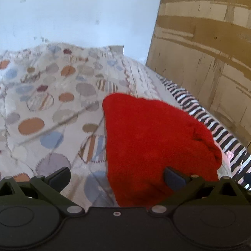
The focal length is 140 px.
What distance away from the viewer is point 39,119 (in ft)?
1.02

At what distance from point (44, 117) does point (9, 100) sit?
0.17 metres

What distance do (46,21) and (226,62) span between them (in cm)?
151.3

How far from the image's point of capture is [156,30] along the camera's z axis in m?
1.29

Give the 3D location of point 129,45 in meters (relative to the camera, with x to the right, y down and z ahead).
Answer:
(0.047, -0.862, 1.384)

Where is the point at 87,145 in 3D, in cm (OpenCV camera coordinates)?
(-7.8, 4.1, 28.9)

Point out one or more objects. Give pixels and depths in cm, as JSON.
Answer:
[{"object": "brown panelled wall", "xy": [215, 57], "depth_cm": 71.8}]

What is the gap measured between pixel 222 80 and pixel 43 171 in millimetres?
952

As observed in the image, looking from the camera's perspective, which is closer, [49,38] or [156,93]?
[156,93]

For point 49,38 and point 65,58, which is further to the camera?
point 49,38

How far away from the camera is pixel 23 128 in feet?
0.90

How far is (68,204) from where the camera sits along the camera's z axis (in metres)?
0.06

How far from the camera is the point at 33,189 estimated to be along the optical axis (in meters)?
0.07

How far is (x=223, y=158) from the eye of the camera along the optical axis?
357 mm

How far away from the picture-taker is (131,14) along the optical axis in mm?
1175

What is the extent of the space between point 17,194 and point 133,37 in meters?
1.62

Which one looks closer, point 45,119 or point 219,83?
point 45,119

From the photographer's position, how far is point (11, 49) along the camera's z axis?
964 mm
